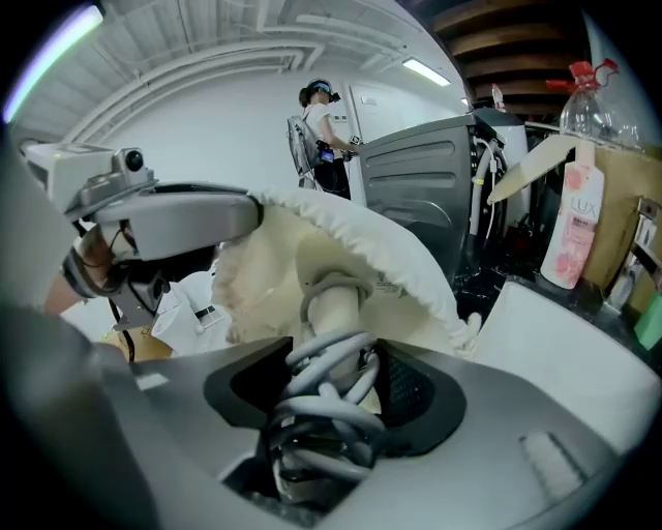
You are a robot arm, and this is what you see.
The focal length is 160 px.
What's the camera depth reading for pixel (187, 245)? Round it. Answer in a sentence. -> The depth is 7 cm.
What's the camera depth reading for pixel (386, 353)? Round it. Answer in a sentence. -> The depth is 8 cm.
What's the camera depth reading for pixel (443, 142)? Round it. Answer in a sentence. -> The depth is 33 cm.
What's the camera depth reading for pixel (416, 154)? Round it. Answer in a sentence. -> The depth is 43 cm.
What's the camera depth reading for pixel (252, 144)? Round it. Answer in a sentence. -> The depth is 134 cm.
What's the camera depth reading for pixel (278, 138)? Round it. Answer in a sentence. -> The depth is 143 cm.
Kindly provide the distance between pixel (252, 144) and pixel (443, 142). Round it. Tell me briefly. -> About 181 cm.
